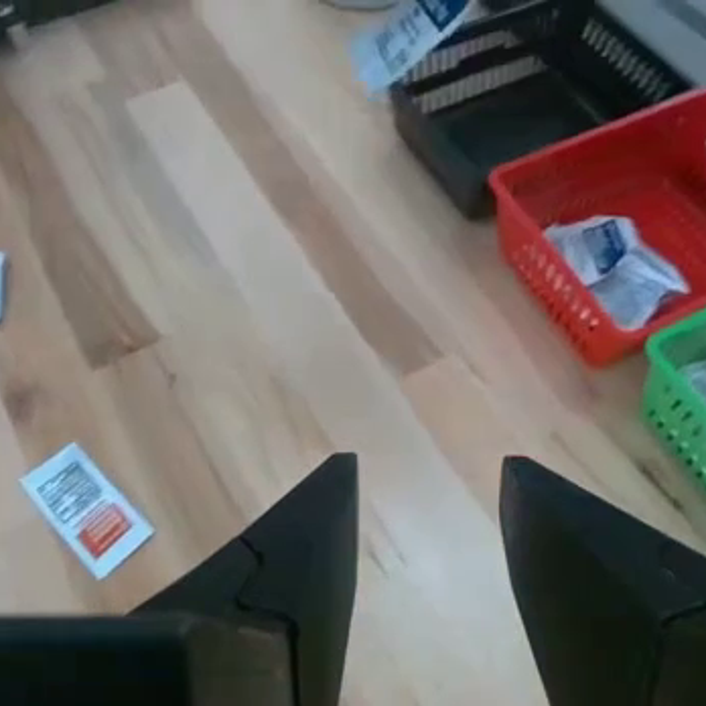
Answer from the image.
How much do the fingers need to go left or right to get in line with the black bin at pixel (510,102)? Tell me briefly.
3.3 inches to the right, approximately.
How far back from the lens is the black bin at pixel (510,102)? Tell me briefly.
Looks like 17.2 inches.
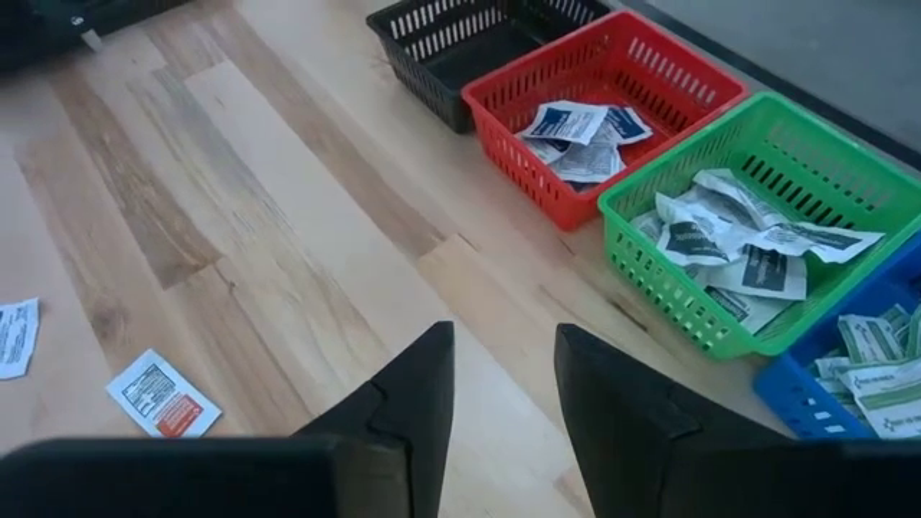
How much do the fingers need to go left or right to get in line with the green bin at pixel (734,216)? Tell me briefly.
6.3 inches to the right, approximately.
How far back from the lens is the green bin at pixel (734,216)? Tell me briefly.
Looks like 11.4 inches.
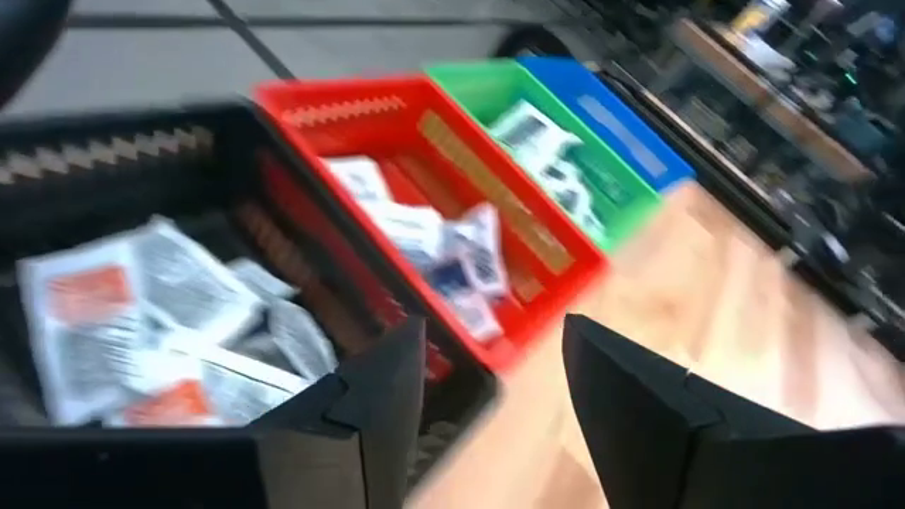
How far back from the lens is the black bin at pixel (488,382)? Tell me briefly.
Looks like 6.1 inches.
